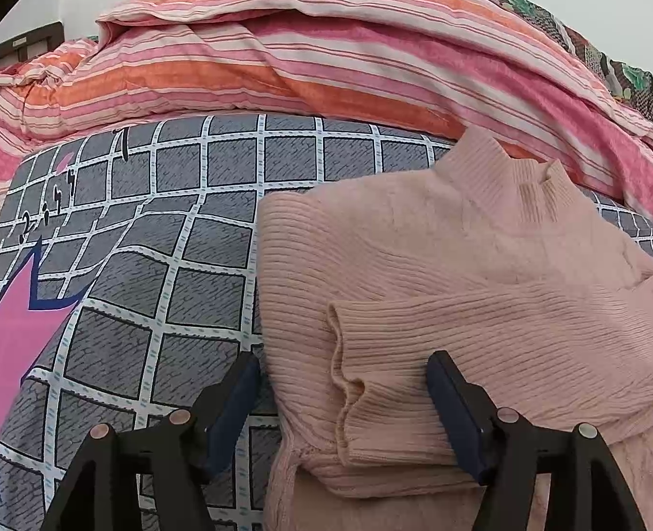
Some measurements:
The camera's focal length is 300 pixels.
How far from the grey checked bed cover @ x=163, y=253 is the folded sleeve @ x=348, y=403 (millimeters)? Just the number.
122
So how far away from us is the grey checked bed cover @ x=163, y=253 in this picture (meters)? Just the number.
0.146
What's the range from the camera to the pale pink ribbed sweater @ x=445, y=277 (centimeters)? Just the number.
14.5
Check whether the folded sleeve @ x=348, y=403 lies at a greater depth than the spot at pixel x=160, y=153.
nope
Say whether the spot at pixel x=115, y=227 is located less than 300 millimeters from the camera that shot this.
yep
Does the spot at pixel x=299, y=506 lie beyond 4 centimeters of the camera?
yep
